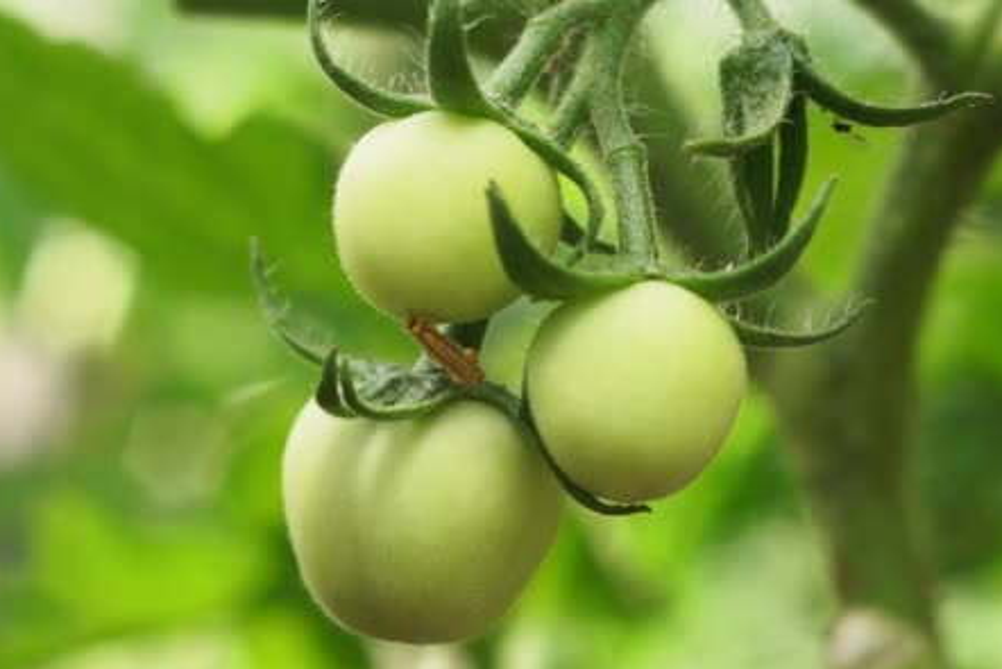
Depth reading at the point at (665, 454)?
13.9in.
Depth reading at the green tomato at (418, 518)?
14.4in.
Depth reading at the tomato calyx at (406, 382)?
14.8in.
